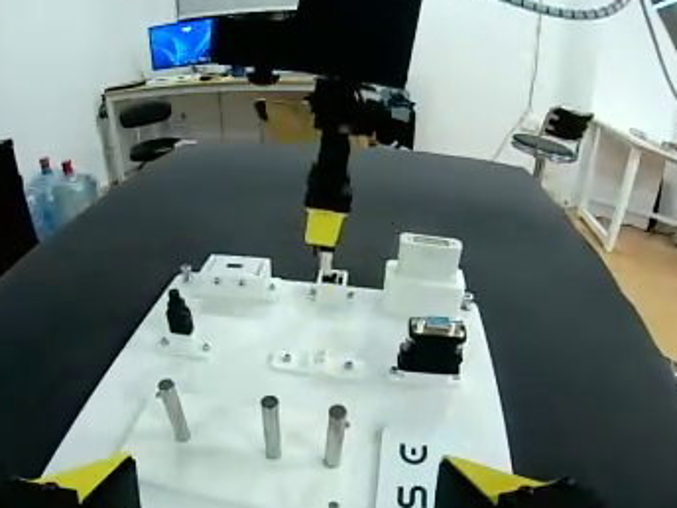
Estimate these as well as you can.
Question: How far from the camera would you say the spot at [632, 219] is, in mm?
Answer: 2599 mm.

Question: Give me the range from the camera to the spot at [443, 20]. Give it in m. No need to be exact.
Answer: 2.55 m.

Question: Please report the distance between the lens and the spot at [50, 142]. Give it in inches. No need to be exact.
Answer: 75 in.

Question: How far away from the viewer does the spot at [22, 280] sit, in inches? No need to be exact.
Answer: 13 in.

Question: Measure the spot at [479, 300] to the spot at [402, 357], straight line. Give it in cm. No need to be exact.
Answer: 13 cm.

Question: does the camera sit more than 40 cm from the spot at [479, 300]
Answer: No.

